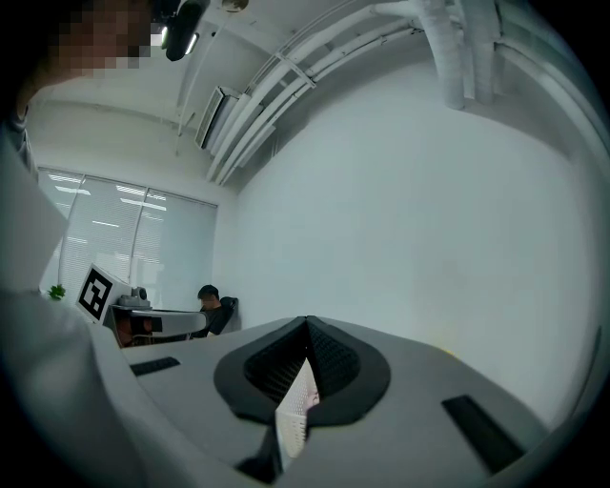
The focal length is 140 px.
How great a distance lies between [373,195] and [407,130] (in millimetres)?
404

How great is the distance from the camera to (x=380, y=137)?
0.625 meters

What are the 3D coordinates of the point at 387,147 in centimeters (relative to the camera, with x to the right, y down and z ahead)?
(41.5, -48.6, 59.9)

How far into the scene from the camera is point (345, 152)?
0.779 metres

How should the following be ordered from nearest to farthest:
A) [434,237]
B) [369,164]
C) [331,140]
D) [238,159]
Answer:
[434,237] → [369,164] → [331,140] → [238,159]

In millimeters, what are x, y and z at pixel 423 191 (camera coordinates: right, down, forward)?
(485, -212, 479)

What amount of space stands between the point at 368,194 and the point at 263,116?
1.211 metres

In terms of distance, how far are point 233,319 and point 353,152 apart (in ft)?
7.263

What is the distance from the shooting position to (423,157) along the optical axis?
476 millimetres

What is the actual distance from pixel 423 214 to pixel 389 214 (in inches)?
5.68

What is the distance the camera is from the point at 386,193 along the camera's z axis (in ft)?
1.948

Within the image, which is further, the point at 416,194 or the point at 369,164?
the point at 369,164

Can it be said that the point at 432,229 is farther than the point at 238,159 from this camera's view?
No

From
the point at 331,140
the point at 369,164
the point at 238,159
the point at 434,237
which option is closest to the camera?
the point at 434,237

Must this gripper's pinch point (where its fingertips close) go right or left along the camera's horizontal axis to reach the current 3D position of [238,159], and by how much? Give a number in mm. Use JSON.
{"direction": "left", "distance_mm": 829}

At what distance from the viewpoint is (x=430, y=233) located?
17.83 inches

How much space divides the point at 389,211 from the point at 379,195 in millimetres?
91

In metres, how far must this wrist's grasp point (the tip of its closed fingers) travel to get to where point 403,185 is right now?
0.688

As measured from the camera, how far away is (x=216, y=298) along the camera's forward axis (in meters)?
1.583

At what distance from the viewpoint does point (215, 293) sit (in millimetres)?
1598

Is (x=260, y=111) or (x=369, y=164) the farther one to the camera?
(x=260, y=111)

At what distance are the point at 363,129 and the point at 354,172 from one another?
1.026 ft

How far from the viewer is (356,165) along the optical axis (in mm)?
716

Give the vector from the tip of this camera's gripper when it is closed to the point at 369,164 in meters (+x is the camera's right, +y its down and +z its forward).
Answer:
(0.338, -0.462, 0.560)

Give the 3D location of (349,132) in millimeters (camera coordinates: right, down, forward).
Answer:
(276, -700, 771)

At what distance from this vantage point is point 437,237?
0.434 metres
